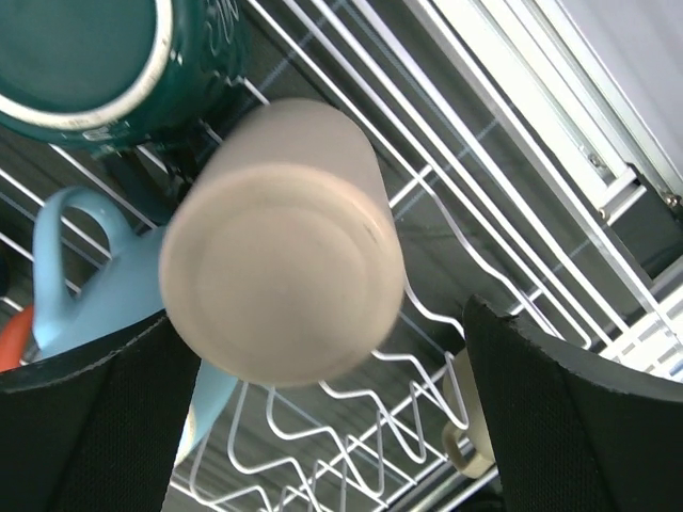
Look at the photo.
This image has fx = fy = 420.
how far is it the surface at [213, 266] to the surface at [235, 364]
26 mm
Looking at this photo, what's the depth of the surface at [297, 421]?
307 mm
how far past the surface at [121, 289] is the surface at [431, 472], depth-wise
171 mm
How far is the surface at [431, 472] located from the surface at [581, 298]?
177 mm
camera to the surface at [213, 266] distance pls
92 mm
Need the closer of the surface at [581, 298] and the surface at [235, 364] to the camera.
the surface at [235, 364]
